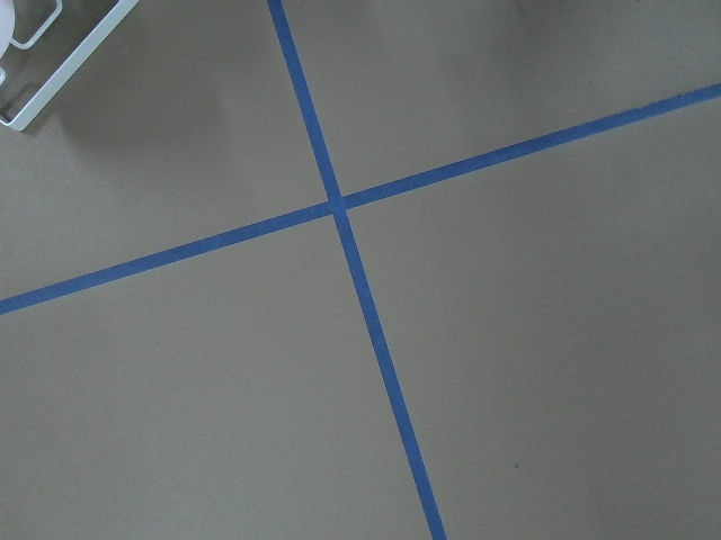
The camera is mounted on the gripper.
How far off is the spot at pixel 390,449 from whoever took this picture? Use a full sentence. From the lens, the spot at pixel 390,449 is about 0.378 metres away.
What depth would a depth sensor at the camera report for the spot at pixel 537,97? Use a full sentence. From where the picture was taken, the spot at pixel 537,97 is about 0.382 metres away.
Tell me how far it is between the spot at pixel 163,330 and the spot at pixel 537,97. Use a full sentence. The 3D distance between the spot at pixel 163,330 and the spot at pixel 537,97 comes to 0.320 metres.
